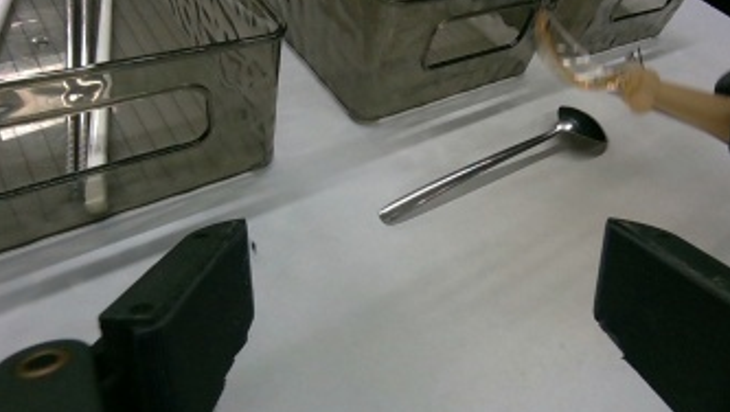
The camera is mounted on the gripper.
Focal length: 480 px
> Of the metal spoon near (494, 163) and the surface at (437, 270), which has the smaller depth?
Pretty sure it's the surface at (437, 270).
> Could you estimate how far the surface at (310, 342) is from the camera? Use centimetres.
About 19.1cm.
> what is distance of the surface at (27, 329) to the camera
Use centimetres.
Depth: 17.6cm.
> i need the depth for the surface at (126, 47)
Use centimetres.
27.7cm or so.
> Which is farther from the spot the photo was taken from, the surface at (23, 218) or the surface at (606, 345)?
the surface at (606, 345)
